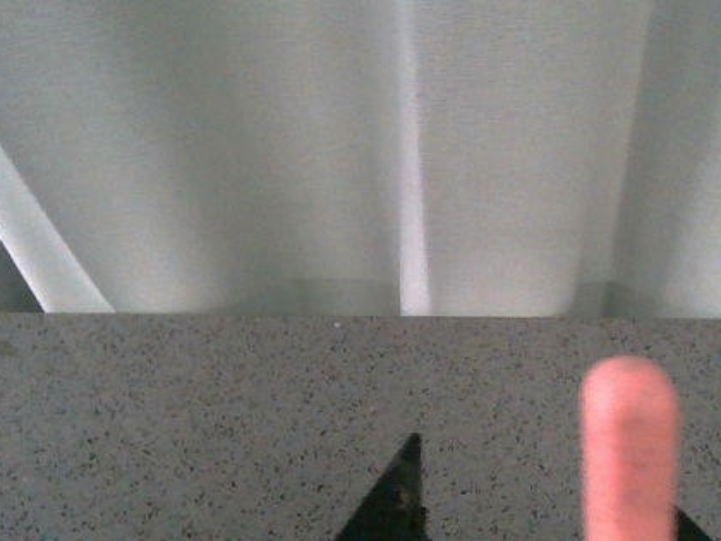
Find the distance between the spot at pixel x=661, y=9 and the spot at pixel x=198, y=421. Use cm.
Approximately 26.9 centimeters.
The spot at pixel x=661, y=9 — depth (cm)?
Approximately 26.0 centimeters.
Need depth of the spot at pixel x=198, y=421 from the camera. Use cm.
Approximately 32.7 centimeters.
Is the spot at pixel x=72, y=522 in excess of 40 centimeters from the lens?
Nope.
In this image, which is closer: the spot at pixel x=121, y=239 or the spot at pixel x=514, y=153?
The spot at pixel x=514, y=153.
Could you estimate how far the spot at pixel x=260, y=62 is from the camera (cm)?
Approximately 31.4 centimeters.
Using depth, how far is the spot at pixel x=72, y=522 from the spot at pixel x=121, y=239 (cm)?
Approximately 13.4 centimeters.
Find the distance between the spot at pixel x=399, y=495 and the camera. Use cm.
Approximately 8.2 centimeters.
